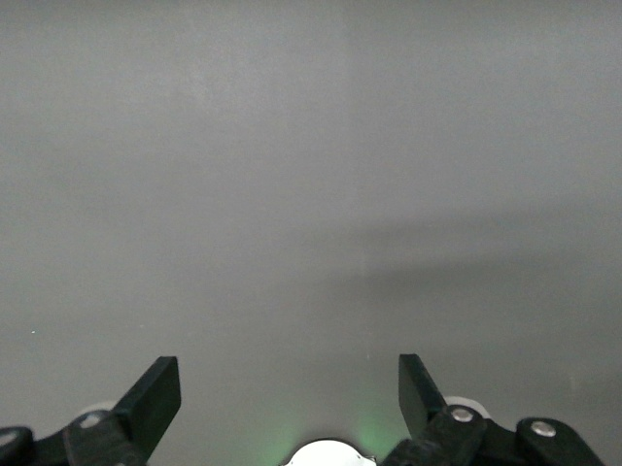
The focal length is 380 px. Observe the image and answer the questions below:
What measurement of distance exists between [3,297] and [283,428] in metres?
0.528

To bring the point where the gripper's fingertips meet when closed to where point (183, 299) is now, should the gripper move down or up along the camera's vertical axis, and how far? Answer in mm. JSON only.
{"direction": "down", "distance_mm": 41}

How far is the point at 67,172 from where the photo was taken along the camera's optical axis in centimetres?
56.5

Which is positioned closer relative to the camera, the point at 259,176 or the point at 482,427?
the point at 482,427

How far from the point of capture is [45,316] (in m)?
0.629

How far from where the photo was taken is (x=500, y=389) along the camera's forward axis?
66.8 centimetres

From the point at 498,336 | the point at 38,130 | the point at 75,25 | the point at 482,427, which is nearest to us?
the point at 482,427

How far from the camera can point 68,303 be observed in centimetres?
62.3

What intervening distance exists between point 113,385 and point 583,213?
840 mm

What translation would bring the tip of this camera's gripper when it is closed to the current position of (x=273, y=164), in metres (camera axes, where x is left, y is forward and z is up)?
(0.050, 0.399, 0.171)

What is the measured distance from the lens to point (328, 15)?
0.509 metres

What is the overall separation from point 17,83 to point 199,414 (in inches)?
23.64

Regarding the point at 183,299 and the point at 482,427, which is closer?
the point at 482,427

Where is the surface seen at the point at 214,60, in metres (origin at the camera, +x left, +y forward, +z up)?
(0.140, 0.524, 0.248)

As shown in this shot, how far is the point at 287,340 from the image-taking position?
25.23 inches

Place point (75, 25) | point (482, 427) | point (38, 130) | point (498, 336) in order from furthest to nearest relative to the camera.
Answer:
1. point (498, 336)
2. point (38, 130)
3. point (75, 25)
4. point (482, 427)

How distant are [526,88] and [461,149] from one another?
0.121 metres

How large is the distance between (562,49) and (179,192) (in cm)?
58.8

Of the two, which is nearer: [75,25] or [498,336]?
[75,25]

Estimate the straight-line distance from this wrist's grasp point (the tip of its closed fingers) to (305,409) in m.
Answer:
0.571

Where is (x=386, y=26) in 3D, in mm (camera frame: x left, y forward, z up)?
(-99, 514, 289)

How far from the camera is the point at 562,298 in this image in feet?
2.038

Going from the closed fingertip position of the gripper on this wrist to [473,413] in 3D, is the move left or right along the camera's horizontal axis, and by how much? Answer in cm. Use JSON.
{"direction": "right", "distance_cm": 5.5}

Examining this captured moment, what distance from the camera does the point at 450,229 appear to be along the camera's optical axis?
590 millimetres

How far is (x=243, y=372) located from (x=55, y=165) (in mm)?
446

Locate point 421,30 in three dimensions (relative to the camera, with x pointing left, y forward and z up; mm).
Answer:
(-148, 515, 285)

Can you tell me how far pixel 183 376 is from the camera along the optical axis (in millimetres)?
660
